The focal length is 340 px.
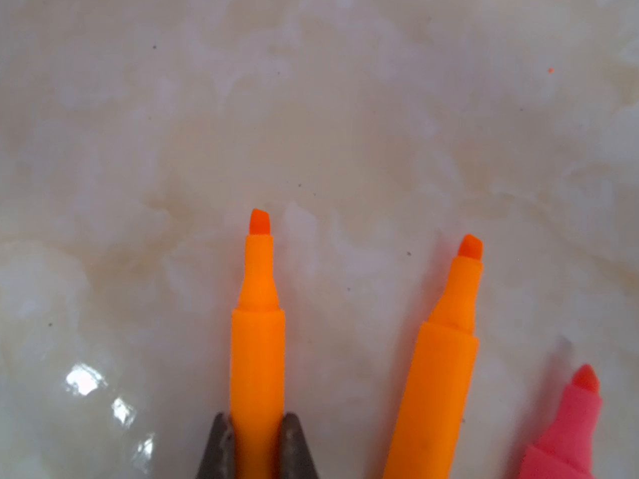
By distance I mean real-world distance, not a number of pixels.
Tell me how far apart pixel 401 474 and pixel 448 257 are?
6.0 centimetres

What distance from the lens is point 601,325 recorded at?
0.12 metres

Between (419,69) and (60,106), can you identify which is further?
(419,69)

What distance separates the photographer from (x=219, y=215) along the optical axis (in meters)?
0.10

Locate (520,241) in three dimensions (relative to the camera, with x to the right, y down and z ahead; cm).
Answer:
(6.1, 0.1, 12.0)

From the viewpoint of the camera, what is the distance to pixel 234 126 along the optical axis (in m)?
0.10

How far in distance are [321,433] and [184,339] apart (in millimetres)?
49

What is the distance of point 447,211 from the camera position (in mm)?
116

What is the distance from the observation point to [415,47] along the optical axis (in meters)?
0.12

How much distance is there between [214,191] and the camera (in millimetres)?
100

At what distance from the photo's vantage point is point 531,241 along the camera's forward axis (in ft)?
0.40

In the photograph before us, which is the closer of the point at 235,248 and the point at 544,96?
the point at 235,248

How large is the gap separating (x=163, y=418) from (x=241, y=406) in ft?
0.10

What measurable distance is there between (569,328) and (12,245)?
174 mm

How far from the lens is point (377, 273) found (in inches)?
4.32

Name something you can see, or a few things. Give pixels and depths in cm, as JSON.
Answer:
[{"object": "pink-red pen", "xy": [555, 462], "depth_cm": 10.5}, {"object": "held orange pen", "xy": [257, 358], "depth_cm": 8.5}]

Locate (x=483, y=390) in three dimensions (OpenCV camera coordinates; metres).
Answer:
(0.048, 0.043, 0.114)
